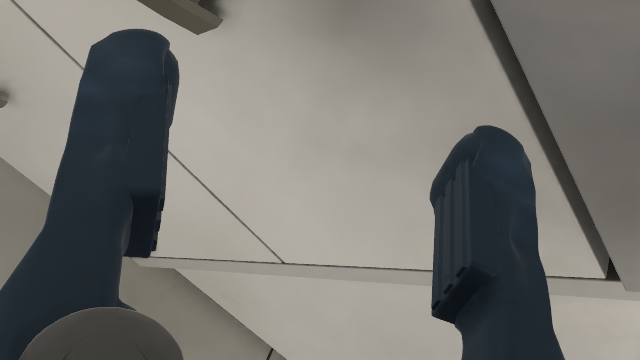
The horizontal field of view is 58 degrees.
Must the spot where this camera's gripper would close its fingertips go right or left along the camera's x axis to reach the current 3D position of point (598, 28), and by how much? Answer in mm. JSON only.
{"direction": "right", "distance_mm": 86}

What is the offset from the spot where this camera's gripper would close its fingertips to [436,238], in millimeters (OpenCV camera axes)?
(24, 23, -7)

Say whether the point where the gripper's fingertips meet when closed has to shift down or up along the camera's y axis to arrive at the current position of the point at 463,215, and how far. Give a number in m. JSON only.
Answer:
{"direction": "down", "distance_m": 0.018}

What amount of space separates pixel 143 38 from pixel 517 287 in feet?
0.253

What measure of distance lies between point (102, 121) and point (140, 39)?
0.73 inches

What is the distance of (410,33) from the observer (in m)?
0.216

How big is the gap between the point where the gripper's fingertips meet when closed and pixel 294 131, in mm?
176

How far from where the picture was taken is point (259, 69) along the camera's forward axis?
269 mm

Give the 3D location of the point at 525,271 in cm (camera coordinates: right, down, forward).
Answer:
(3.5, 1.6, 9.8)

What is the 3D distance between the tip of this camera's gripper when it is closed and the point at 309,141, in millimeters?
177

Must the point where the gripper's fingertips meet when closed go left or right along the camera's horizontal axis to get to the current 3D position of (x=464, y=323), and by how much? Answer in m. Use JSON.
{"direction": "right", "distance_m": 0.026}

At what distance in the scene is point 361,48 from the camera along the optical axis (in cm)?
23.3

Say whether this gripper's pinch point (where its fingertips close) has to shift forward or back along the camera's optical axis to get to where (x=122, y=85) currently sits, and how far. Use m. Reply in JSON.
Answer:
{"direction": "back", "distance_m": 0.024}

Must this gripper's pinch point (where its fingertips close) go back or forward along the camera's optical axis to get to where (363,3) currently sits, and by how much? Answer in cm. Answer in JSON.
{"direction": "forward", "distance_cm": 9.2}

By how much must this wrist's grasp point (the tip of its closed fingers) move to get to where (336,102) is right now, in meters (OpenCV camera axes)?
(0.009, -0.024, 0.143)

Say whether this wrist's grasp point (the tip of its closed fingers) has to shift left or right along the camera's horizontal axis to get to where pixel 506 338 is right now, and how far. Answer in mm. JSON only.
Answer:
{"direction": "right", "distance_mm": 29}

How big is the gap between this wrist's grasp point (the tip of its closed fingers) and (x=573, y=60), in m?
0.111

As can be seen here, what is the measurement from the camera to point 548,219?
27.2 cm

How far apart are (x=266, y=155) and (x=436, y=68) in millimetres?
131

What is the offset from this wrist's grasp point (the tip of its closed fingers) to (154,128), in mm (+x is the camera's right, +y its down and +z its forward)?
(-26, 3, -28)
